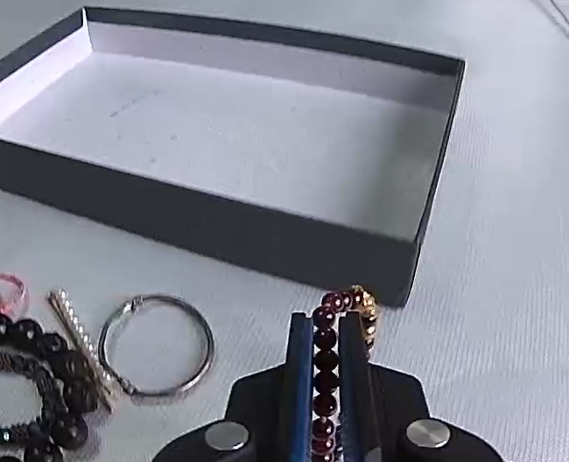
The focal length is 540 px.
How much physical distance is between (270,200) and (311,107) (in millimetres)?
92

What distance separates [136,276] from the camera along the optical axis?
0.789ft

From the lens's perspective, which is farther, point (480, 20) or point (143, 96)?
point (480, 20)

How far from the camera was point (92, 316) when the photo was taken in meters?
0.224

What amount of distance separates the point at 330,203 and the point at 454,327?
0.299 ft

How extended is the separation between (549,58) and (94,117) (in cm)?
36.3

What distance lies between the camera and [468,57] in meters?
0.396

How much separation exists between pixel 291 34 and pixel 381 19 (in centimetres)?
14.6

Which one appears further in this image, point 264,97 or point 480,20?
point 480,20

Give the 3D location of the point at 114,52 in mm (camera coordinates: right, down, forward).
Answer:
(-138, -140, 398)

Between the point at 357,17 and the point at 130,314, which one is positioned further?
the point at 357,17

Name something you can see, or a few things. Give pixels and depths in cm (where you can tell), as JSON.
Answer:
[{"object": "pearl hairpin", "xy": [78, 328], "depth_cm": 21.5}, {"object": "dark red bead bracelet", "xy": [325, 397]}, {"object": "large black bead bracelet", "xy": [3, 397]}, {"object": "metal ring", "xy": [155, 344]}]

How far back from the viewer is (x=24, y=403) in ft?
0.630

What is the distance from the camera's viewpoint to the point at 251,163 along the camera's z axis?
294 mm

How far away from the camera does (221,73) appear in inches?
14.51

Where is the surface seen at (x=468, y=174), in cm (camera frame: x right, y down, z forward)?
(10.4, -3.1, 29.0)

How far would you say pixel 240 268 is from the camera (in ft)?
0.800

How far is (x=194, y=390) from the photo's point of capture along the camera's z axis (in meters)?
0.200
